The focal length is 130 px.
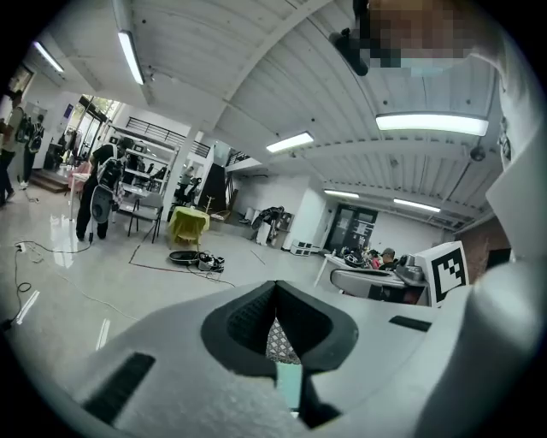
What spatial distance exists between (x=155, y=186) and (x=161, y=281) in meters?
3.65

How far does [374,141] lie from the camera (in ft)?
5.43

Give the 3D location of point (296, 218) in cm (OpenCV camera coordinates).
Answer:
(76.5, 3.0, 428.4)

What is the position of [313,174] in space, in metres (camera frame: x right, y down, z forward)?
(1.371, -1.472, 4.211)

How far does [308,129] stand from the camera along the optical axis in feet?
7.08

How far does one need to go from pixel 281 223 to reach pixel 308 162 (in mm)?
2212

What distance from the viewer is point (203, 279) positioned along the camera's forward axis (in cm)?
153.3

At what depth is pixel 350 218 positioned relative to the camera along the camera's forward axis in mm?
5132

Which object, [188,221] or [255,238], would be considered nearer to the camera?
[188,221]

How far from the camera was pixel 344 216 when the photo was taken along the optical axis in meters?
5.37

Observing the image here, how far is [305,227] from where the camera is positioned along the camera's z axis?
4.67 meters

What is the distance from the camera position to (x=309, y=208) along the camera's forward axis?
14.912ft

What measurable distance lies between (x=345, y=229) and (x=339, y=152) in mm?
3952

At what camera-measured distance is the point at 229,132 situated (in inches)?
123.94

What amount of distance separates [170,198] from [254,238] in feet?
9.57

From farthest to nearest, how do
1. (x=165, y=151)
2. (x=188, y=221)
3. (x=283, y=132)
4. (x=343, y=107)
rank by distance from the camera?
(x=165, y=151)
(x=283, y=132)
(x=188, y=221)
(x=343, y=107)

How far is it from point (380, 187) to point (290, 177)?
3126 millimetres

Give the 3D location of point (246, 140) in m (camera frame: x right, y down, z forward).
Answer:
(-0.782, -2.253, 3.408)

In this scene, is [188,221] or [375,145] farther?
[188,221]

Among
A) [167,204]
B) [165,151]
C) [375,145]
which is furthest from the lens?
[165,151]

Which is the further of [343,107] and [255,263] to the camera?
[255,263]

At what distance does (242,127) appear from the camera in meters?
2.80

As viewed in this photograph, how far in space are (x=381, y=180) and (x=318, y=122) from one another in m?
2.27
